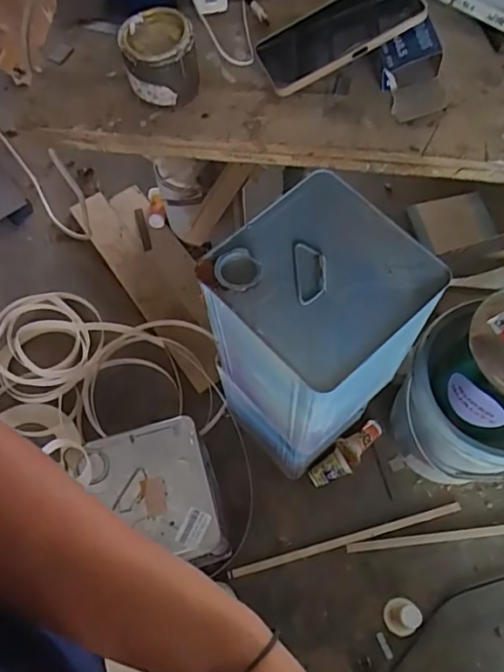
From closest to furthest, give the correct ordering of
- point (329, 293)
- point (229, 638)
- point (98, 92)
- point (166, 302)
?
point (229, 638) < point (98, 92) < point (329, 293) < point (166, 302)

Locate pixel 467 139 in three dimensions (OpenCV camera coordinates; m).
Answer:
(0.220, -0.200, 0.559)

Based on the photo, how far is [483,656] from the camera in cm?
109.5

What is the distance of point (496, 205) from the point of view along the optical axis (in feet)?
5.27

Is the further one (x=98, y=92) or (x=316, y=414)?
(x=316, y=414)

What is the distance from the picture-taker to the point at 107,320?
141.8cm

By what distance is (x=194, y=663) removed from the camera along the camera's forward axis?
0.26 m

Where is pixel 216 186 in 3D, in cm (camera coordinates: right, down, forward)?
(-7.7, -32.4, 120.6)

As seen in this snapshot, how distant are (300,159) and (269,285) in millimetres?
159

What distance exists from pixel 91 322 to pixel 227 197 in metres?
0.47

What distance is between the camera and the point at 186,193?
1.34 meters

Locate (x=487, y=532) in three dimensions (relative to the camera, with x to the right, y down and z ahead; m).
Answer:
(0.528, 0.440, 1.198)

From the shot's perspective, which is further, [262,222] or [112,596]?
[262,222]

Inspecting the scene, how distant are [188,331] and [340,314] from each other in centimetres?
76.4

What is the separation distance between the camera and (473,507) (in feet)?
3.99

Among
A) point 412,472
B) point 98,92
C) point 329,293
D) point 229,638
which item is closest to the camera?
point 229,638

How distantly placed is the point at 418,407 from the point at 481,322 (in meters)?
0.24

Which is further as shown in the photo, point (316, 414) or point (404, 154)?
point (316, 414)

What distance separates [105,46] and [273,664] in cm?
62.7

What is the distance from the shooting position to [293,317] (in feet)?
2.18

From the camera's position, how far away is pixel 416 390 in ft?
3.24

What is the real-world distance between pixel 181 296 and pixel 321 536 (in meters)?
0.69

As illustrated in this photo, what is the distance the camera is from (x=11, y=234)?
154.4cm
